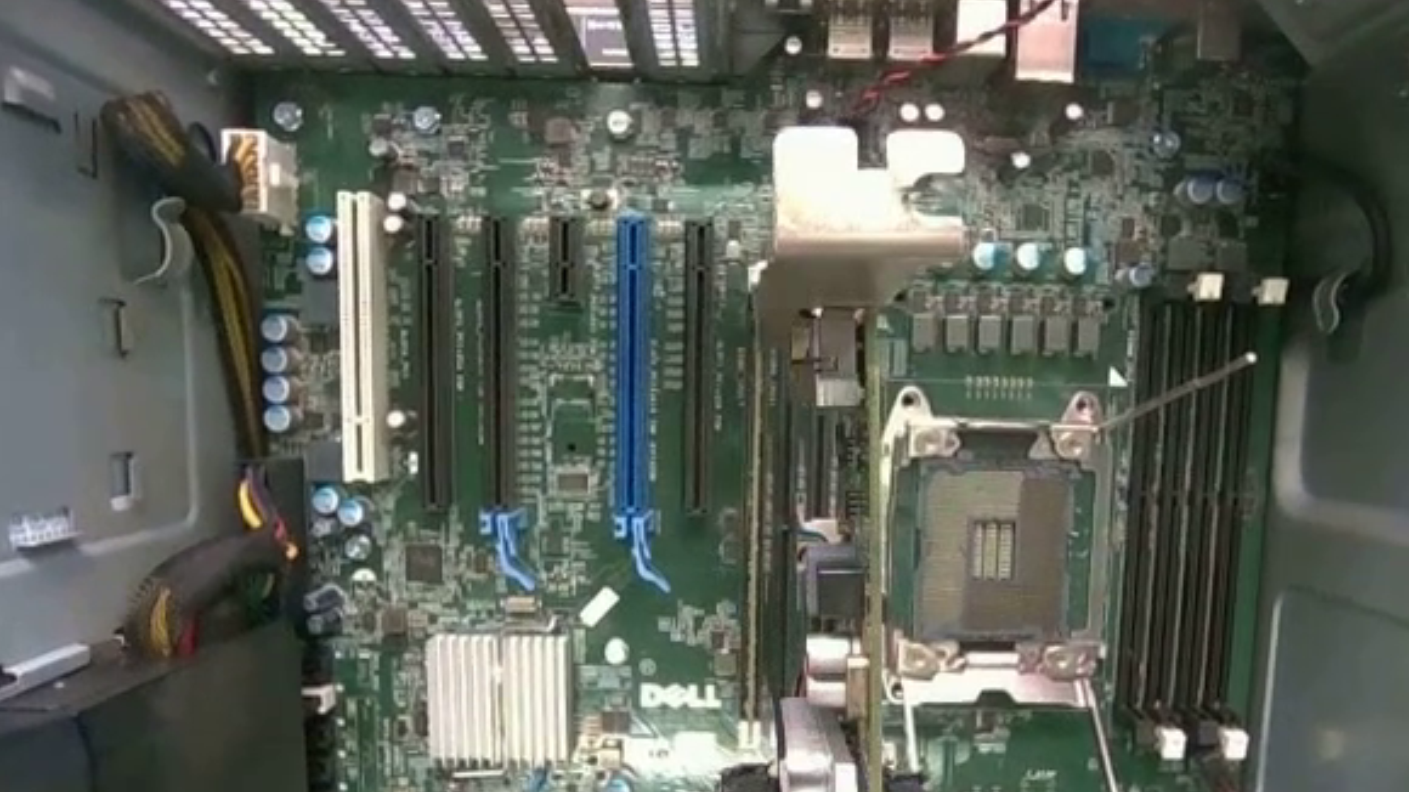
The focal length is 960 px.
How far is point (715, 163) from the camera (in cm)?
29.4
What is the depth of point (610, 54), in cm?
27.2
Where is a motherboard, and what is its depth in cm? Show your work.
Pixel: (586, 513)
Edges: (311, 515), (1267, 468)
Size in pixels = sqrt((1267 - 311)^2 + (515 - 468)^2) = 957 px
True size ≈ 30.6 cm
Distance = focal length * true size / size in pixels = 960 * 30.6 / 957 = 30.7 cm
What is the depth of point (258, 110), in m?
0.287
